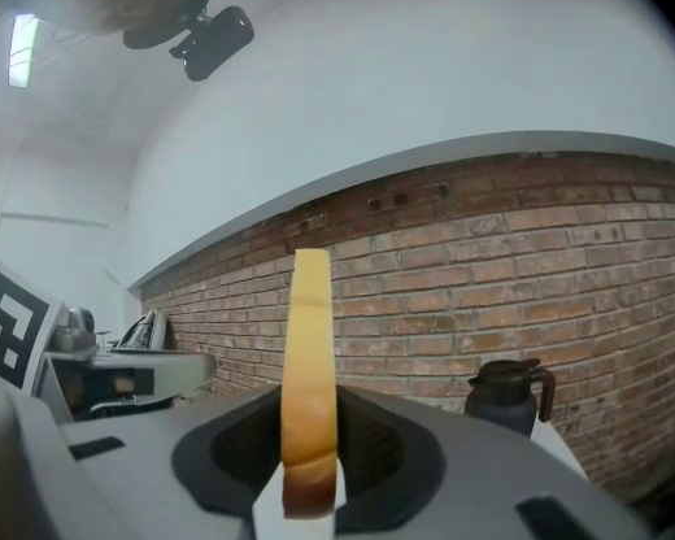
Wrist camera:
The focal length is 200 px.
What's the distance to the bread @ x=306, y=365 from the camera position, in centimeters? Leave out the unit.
8.7
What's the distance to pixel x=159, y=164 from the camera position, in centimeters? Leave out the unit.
102.3
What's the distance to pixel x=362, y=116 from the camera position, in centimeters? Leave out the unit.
44.2
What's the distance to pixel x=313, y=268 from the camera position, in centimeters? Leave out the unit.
11.6
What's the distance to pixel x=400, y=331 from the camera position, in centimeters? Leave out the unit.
50.2
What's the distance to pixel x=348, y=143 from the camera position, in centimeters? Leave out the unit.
45.2
